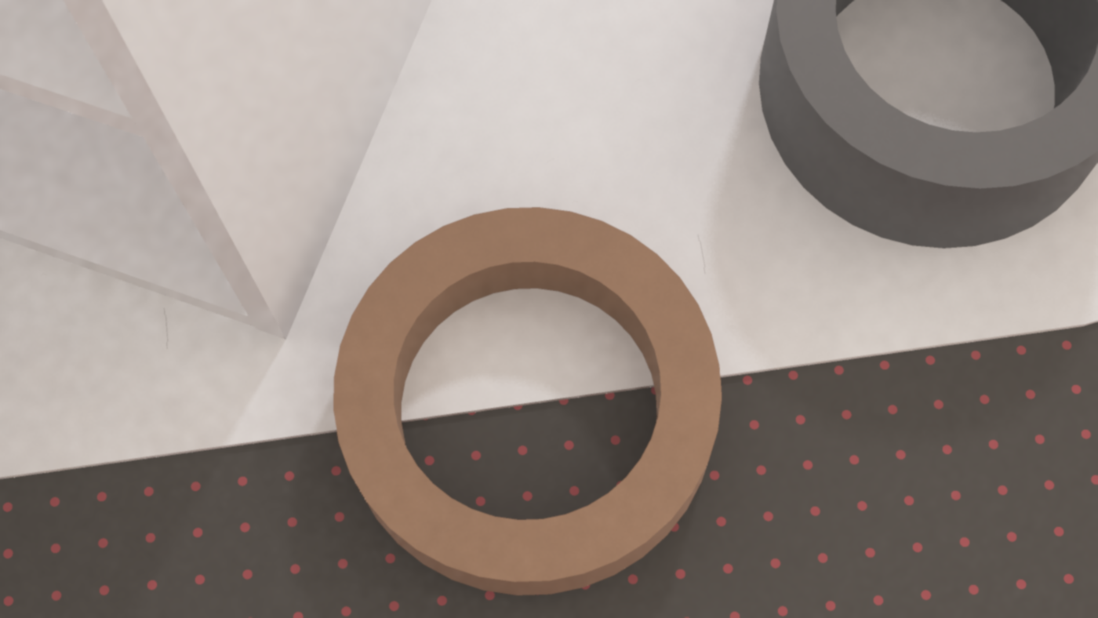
Depth estimate for the spot at (102, 339), please. In centimeters, please. Return JSON. Answer: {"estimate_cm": 50.8}
How far off is the spot at (1096, 597) from the spot at (698, 341), in centimeters? Return JSON. Answer: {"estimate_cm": 13.6}
From the camera's viewpoint, is the spot at (1024, 533) closer in than the spot at (196, 48)? Return JSON. Answer: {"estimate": false}
Can you estimate how far the spot at (196, 48) is from the spot at (840, 112), in centimeters? Return JSON. Answer: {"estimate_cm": 19.6}
Give me the depth of the spot at (698, 341). In centimeters, please. Return JSON. Answer: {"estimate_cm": 48.1}
In the actual world, the spot at (102, 339) is how far from the spot at (739, 453), in centimeters? Return JSON. Answer: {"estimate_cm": 19.4}
Determine whether the spot at (840, 112) is located at a distance greater than 86 centimetres from the camera. Return JSON. Answer: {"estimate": false}
